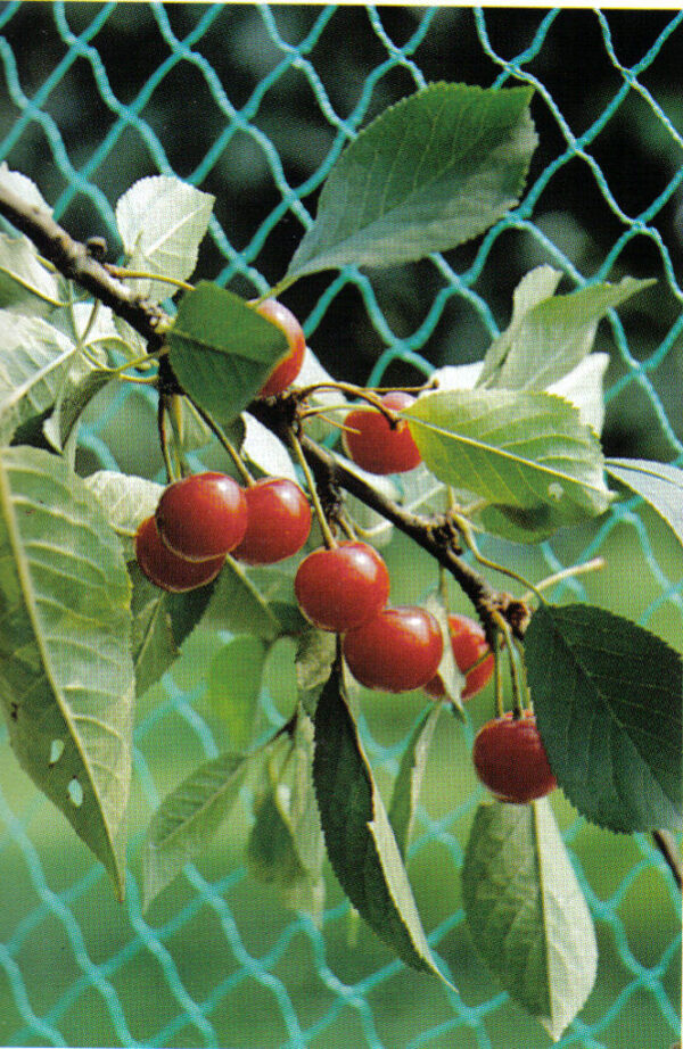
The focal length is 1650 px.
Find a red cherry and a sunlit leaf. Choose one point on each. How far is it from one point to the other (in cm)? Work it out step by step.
Red cherry: pixel (395, 650), depth ≈ 32.8 cm
Sunlit leaf: pixel (528, 911), depth ≈ 38.1 cm
Gap in the image plane ≈ 7.2 cm
Depth gap = 38.1 - 32.8 = 5.3 cm
Total distance = √(gap in the image plane² + depth gap²) = √(7.2² + 5.3²) = 8.9 cm
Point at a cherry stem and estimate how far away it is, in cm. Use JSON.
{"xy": [313, 493], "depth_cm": 32.4}
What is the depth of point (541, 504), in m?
0.311
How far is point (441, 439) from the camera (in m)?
0.310
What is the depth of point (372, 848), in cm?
30.9
